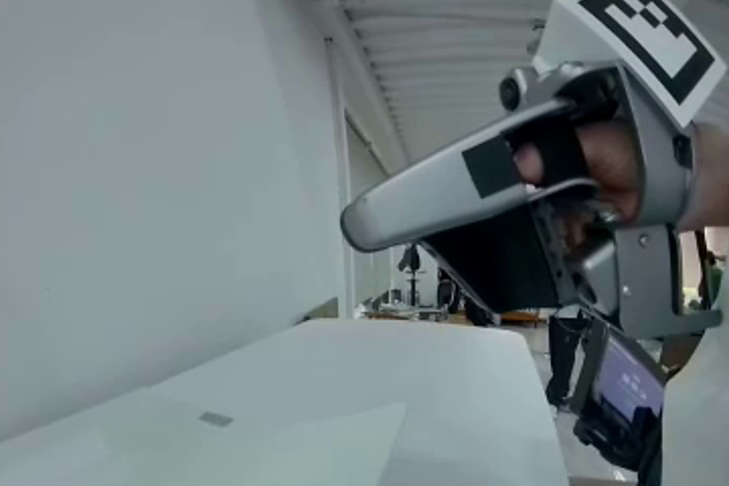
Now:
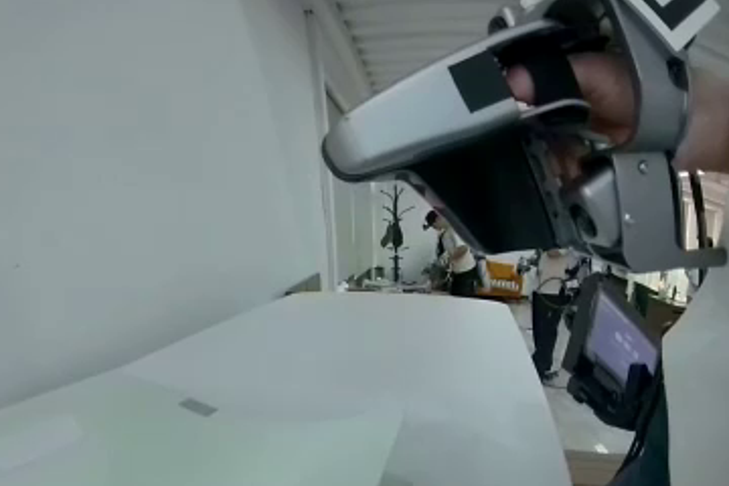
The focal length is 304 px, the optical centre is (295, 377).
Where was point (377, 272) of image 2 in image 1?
[394, 295]
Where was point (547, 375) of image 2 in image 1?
[563, 400]
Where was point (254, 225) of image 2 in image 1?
[273, 251]
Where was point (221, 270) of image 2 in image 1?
[241, 295]
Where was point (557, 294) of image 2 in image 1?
[575, 318]
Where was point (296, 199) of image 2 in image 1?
[314, 225]
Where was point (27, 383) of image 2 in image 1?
[53, 399]
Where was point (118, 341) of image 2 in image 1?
[141, 362]
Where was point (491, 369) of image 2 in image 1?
[501, 398]
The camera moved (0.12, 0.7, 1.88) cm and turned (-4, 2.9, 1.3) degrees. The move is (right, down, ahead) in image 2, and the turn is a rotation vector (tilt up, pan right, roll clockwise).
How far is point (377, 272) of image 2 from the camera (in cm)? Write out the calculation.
Match in image 1: (394, 295)
Lens distortion: small
With the camera's turn undone = (394, 295) rotated by (4, -2.9, -1.3) degrees = (377, 271)
Parallax in y = 271 − 272 = -1 px, too small to triangulate
Estimated depth ≈ 425.5 cm
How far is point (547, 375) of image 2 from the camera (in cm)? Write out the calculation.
Match in image 1: (563, 400)
Lens distortion: too large to triangulate
Estimated depth ≈ 247.5 cm
